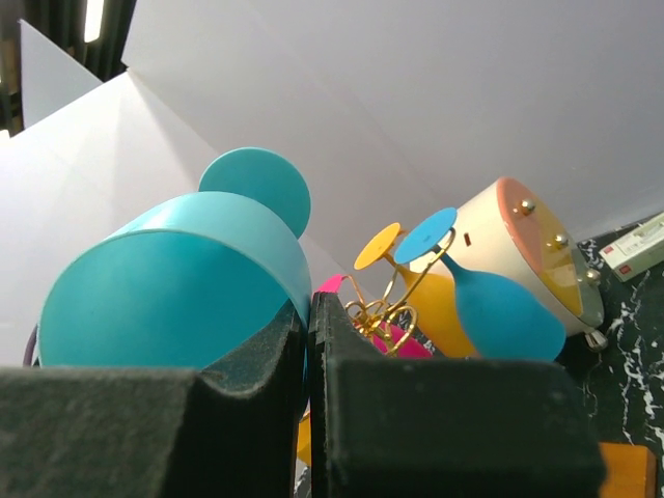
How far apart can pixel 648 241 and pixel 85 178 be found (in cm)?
106.3

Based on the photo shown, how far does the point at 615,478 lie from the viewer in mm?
29

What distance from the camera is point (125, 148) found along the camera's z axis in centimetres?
96.2

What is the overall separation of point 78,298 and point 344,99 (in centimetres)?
77.4

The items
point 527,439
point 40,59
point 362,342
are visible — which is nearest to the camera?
point 527,439

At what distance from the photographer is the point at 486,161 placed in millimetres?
775

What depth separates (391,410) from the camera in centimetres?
3.3

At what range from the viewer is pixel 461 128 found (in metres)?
0.755

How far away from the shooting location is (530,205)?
55.0 cm

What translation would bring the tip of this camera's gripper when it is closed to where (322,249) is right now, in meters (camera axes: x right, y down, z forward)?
(-0.023, -0.027, 1.039)

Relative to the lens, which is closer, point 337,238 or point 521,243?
point 521,243

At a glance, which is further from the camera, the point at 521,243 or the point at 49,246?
the point at 49,246

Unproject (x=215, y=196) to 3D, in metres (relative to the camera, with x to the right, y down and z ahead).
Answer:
(-0.041, -0.019, 0.141)

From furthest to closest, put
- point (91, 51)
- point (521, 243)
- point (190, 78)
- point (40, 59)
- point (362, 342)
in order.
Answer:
point (91, 51) → point (40, 59) → point (190, 78) → point (521, 243) → point (362, 342)

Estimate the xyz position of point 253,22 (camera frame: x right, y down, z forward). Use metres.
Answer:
(-0.158, -0.459, 0.806)

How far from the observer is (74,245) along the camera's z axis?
2.765 ft

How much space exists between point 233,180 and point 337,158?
780mm

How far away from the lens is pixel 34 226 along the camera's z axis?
81.5 centimetres

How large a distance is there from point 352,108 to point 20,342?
779mm

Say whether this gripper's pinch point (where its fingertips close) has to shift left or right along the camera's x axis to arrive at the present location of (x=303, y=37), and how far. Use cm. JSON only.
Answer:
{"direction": "left", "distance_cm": 4.8}

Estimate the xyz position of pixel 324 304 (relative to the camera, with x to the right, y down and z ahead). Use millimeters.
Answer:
(-3, 16, 125)

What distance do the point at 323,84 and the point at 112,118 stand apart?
52.6 cm

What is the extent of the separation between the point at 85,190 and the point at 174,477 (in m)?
1.019

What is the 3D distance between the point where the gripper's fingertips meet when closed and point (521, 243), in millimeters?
426

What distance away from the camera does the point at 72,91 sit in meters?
1.109

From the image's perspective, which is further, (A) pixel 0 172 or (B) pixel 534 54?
(A) pixel 0 172

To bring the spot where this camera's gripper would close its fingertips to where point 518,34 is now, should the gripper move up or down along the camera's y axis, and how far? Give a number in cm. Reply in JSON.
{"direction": "up", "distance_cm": 34.7}
